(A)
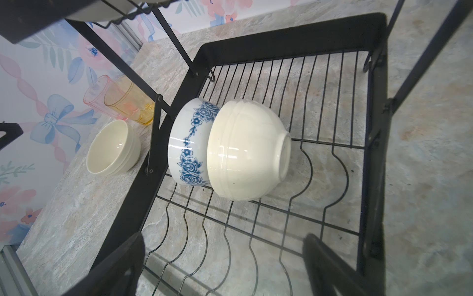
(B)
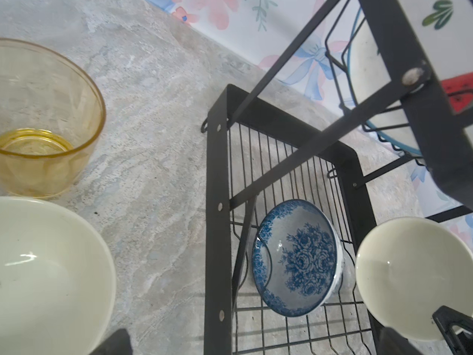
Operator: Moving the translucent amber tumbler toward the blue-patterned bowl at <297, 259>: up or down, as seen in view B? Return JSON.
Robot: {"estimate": "down"}
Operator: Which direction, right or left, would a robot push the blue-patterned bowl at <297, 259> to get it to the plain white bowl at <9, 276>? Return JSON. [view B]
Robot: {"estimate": "left"}
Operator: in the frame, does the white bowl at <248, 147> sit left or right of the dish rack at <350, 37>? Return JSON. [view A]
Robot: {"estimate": "left"}
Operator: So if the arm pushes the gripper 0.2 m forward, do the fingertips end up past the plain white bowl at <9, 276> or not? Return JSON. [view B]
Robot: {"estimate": true}
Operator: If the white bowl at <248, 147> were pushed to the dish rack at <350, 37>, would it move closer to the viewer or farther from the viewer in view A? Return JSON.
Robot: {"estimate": "farther"}
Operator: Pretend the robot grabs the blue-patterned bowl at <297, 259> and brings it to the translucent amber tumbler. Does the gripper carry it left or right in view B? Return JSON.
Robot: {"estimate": "left"}
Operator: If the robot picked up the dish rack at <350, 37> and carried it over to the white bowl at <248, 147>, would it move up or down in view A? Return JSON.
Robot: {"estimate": "down"}
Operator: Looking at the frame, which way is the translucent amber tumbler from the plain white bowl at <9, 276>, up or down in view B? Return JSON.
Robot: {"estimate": "up"}
